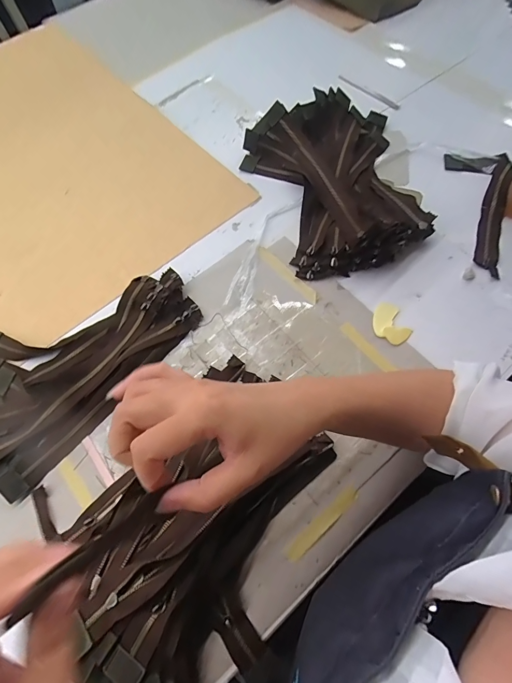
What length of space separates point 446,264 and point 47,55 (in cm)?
73.7

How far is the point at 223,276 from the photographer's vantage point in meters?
0.54

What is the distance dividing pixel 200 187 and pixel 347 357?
0.38 meters

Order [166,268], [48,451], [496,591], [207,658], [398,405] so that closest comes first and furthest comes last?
1. [496,591]
2. [398,405]
3. [207,658]
4. [48,451]
5. [166,268]

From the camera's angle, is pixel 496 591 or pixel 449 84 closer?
pixel 496 591

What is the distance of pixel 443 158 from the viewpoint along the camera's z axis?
1.973 feet

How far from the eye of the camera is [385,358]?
478 millimetres

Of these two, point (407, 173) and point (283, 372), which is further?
point (407, 173)

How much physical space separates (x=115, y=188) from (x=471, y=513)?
64.6 centimetres

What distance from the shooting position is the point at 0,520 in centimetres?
42.6

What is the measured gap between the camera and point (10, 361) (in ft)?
1.64

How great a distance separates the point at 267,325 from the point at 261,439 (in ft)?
0.97

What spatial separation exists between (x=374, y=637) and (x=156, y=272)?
19.33 inches

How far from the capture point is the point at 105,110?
0.63 meters

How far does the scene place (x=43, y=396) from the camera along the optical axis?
18.16 inches

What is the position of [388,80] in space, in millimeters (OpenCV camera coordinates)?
(294, -577, 798)

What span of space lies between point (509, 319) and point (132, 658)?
56.6 centimetres

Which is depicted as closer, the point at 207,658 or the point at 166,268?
the point at 207,658

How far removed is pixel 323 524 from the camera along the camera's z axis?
1.317ft

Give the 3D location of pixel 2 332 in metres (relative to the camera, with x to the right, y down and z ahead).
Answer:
(-0.371, -0.013, 0.529)

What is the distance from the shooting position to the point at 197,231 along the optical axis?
1.904 feet

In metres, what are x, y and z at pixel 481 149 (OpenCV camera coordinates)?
(0.474, -0.404, 0.760)

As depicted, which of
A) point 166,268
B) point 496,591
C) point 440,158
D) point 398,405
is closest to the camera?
point 496,591
